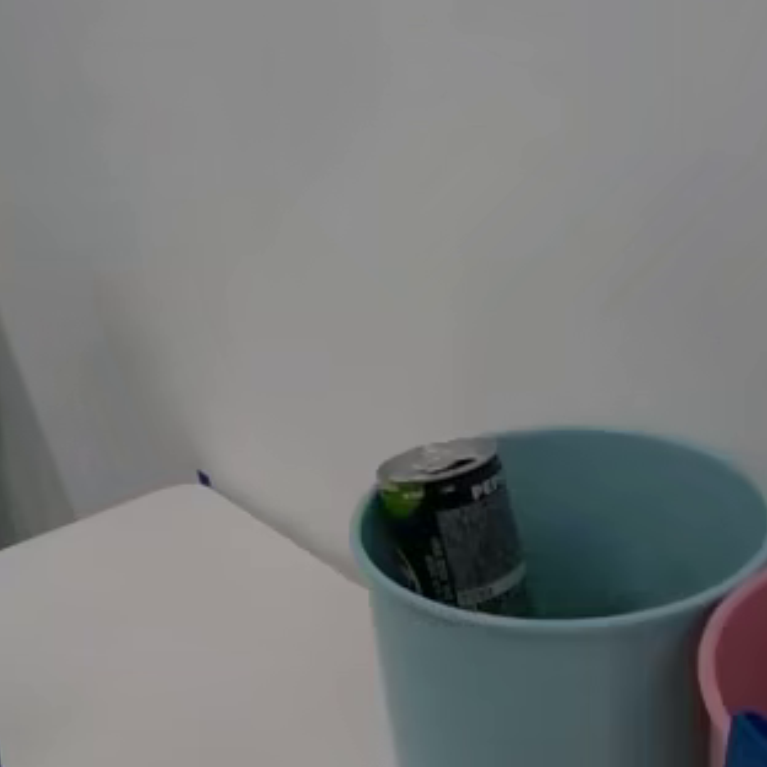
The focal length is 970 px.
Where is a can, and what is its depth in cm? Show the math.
Position in the image: (448, 522)
Edges: (396, 550), (513, 521)
Size in pixels = sqrt((513 - 396)^2 + (550 - 521)^2) = 121 px
Actual size ≈ 5.0 cm
Depth = focal length * actual size / size in pixels = 970 * 5.0 / 121 = 40.1 cm
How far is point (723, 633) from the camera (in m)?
0.303
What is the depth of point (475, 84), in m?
0.503
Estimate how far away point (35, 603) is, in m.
0.808
